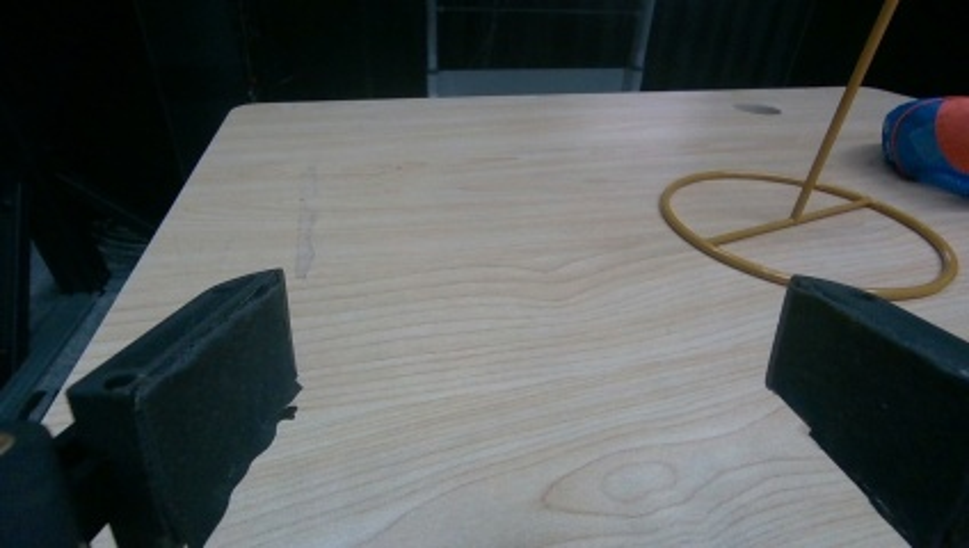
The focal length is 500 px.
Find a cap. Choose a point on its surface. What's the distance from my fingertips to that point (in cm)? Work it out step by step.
Where the fingertips would meet: at (526, 307), depth ≈ 11.4 cm
Cap: at (931, 138), depth ≈ 35.3 cm
Ahead = object depth − fingertip depth = 35.3 − 11.4 = 23.9 cm
Right of the fingertips ≈ 31.0 cm
Down from the fingertips ≈ -10.5 cm
Distance = √(ahead² + right² + down²) = √(23.9² + 31.0² + (-10.5)²) = 40.5 cm
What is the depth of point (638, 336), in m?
0.213
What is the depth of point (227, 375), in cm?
7.0
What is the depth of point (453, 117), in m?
0.487
